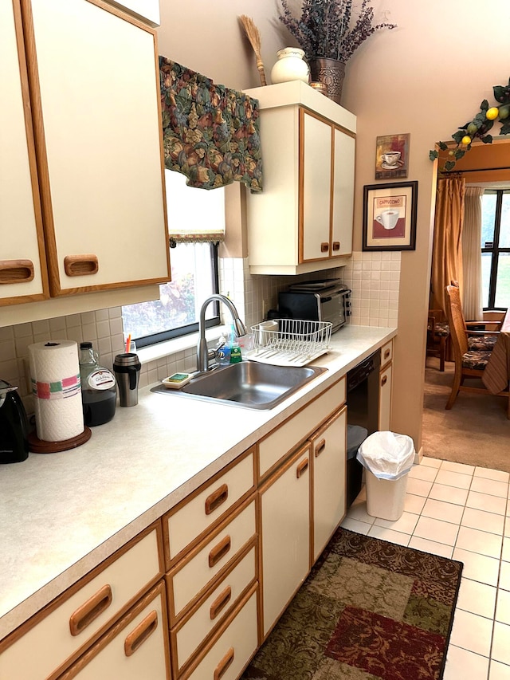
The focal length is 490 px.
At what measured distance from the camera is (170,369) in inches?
85.1

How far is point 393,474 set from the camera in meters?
2.46

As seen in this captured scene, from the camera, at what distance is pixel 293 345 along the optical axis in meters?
2.55

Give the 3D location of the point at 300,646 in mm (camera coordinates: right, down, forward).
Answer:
(167, 1132, 1824)

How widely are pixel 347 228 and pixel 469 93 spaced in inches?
38.1

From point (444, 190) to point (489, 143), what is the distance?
3.24 metres

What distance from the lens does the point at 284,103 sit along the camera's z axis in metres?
2.32

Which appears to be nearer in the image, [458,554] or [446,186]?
[458,554]

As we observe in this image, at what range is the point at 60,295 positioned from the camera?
1220 mm

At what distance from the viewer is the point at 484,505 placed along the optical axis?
8.99 ft

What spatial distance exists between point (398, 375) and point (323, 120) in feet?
5.37

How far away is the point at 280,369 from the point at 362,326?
46.9 inches

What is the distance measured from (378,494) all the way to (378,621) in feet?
2.35

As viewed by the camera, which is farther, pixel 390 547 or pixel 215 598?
pixel 390 547

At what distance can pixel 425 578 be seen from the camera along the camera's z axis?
85.6 inches

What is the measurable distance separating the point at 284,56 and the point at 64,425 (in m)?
2.01

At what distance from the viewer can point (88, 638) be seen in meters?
0.99

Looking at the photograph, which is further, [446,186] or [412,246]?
[446,186]

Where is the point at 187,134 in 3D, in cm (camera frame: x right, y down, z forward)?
(-26, -79, 189)

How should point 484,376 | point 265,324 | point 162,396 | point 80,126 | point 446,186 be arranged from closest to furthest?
point 80,126
point 162,396
point 265,324
point 484,376
point 446,186

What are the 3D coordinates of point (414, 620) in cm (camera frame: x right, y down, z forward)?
(63, 110, 194)

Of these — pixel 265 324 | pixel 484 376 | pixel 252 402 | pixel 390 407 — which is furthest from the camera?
pixel 484 376

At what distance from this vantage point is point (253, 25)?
2.46 meters
